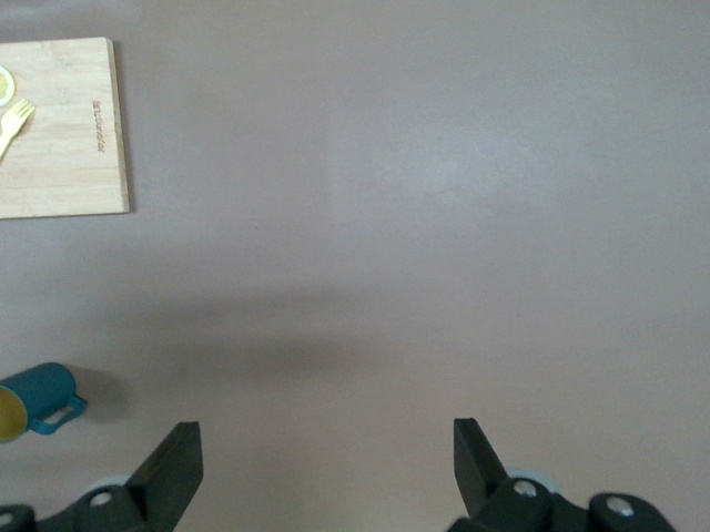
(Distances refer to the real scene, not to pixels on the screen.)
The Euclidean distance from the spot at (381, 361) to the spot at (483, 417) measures 17.0 centimetres.
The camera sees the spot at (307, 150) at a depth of 59.2 centimetres.
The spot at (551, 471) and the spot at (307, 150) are 58.4 centimetres apart.
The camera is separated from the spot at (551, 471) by 62.7 centimetres.
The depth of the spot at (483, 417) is 62.4 centimetres.
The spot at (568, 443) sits 62.0 centimetres from the camera.
